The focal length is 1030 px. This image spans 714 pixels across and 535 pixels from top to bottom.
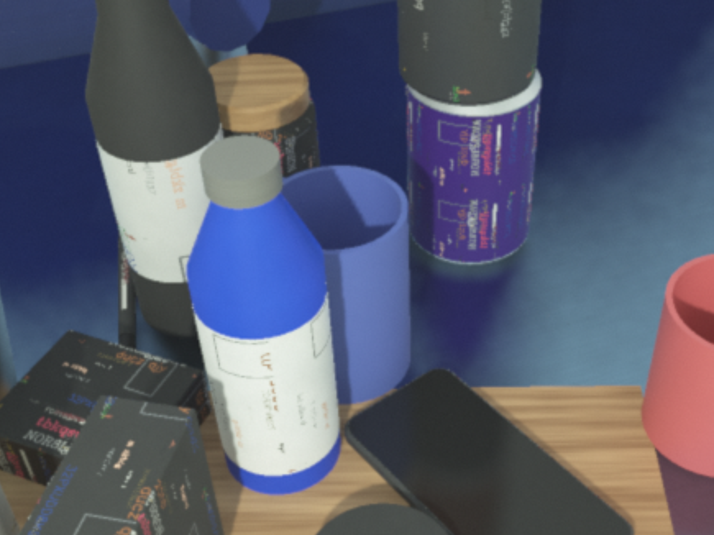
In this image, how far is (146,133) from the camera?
1.613ft

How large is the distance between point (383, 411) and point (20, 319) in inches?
8.60

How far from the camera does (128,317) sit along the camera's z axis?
0.58m

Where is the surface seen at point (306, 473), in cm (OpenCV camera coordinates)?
(-2.4, 9.7, 48.4)

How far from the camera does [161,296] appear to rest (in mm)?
559

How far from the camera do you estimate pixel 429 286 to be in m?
0.60

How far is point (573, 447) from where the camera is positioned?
50.1 centimetres

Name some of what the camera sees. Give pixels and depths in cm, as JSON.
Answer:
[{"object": "mug", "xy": [360, 273], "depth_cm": 47.6}, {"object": "phone", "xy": [491, 491], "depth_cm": 47.4}]

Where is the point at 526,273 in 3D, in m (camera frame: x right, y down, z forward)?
(0.100, 0.003, 0.604)

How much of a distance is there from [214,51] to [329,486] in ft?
0.96

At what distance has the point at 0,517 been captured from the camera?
1.358ft

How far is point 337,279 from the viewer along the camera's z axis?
0.48 m

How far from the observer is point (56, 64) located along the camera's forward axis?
2.658 ft
